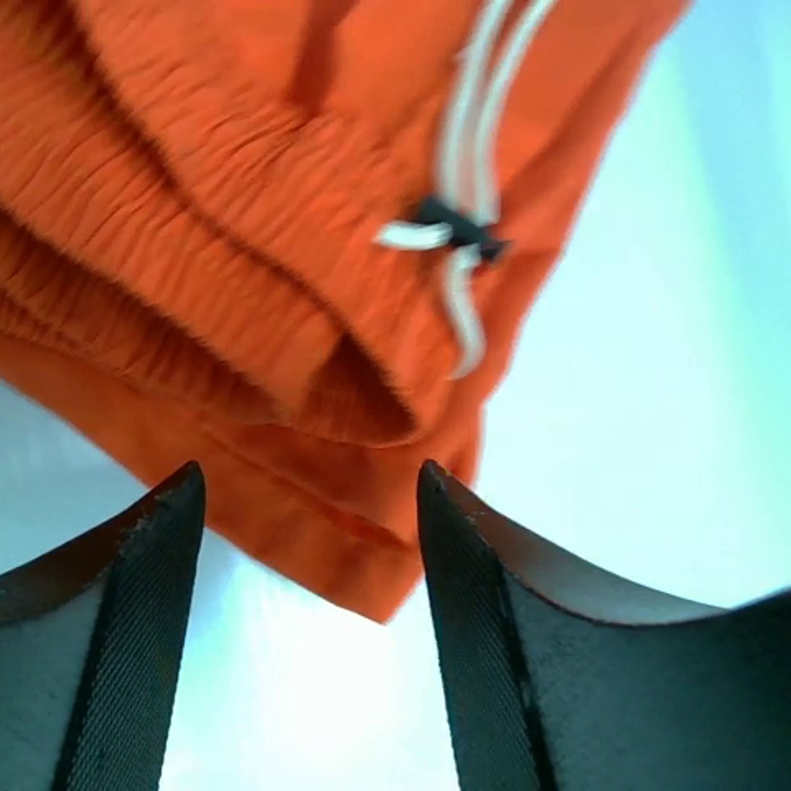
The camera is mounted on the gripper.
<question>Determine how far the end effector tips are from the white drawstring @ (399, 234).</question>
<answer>roughly 6.2 cm</answer>
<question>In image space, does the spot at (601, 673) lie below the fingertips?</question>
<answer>yes</answer>
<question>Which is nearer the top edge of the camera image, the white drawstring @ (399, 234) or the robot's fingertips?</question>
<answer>the white drawstring @ (399, 234)</answer>
